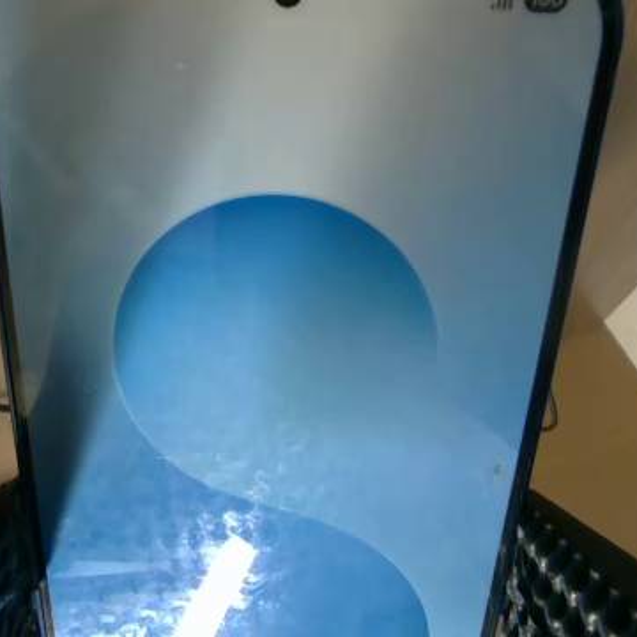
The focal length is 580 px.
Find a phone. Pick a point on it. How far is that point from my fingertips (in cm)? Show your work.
Where the fingertips would meet: pixel (266, 522), depth: about 9.5 cm
Phone: pixel (289, 170), depth: about 7.1 cm
Forward = object depth - fingertip depth = 7.1 - 9.5 = -2.4 cm
Right of the fingertips: about 0.3 cm
Down from the fingertips: about -5.2 cm
Straight-line distance = sqrt(forward^2 + right^2 + down^2) = sqrt((-2.4)^2 + 0.3^2 + (-5.2)^2) = 5.7 cm
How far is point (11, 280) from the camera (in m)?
0.08
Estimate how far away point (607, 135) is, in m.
0.34
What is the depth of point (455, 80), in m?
0.07
